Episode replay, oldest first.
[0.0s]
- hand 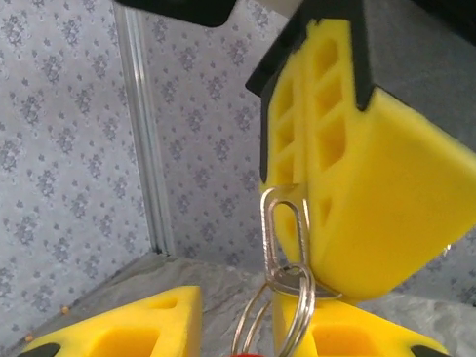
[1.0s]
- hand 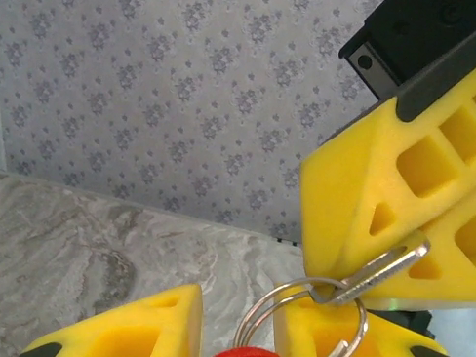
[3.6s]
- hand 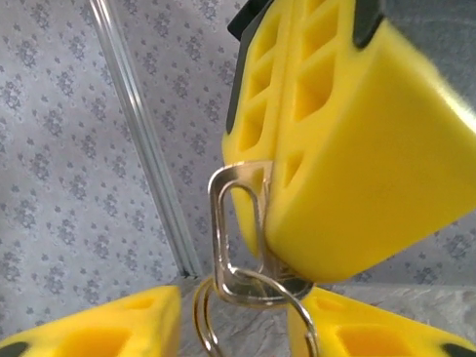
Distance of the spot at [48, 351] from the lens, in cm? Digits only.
6.2
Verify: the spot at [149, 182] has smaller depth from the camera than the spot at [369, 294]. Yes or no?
No
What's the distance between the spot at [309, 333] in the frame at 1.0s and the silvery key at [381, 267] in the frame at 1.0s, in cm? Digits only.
1.9
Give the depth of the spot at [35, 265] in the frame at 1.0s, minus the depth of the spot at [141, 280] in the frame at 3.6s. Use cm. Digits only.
-28.3
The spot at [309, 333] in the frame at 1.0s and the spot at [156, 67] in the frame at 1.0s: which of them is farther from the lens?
spot at [156, 67] in the frame at 1.0s
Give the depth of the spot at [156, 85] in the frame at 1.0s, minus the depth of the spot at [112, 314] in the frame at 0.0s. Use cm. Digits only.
63.4
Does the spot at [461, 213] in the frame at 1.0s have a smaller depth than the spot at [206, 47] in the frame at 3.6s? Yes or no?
Yes
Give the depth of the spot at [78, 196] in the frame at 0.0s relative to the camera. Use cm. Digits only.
73.1
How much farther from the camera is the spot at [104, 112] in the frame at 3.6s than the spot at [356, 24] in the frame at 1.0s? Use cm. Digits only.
19.1
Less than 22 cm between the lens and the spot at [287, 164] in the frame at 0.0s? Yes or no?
Yes
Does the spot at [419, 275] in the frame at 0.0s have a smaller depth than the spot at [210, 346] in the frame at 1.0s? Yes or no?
No
